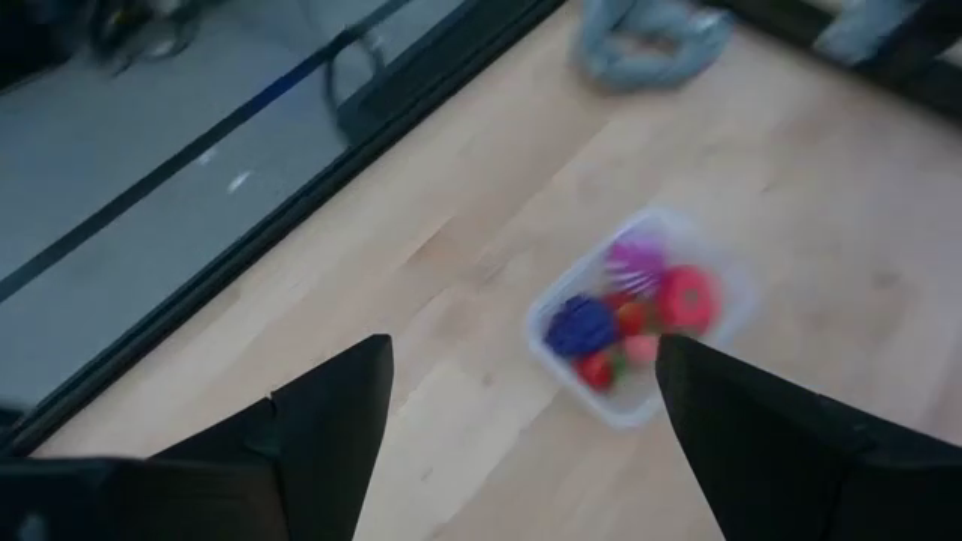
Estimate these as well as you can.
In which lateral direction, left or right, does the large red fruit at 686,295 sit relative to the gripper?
right
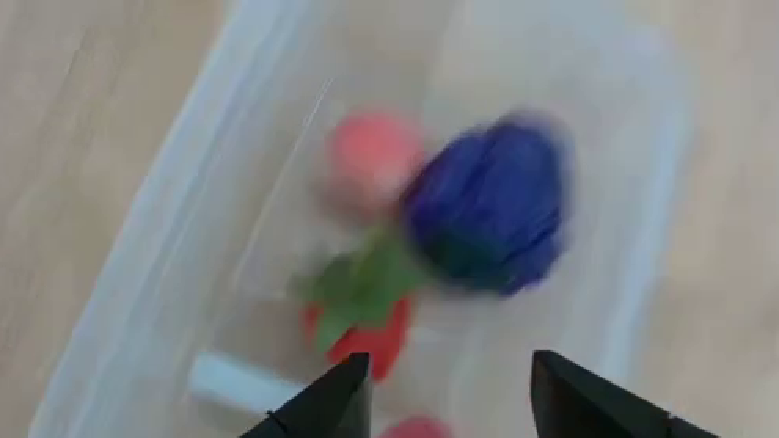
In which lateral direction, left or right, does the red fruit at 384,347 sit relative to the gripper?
left
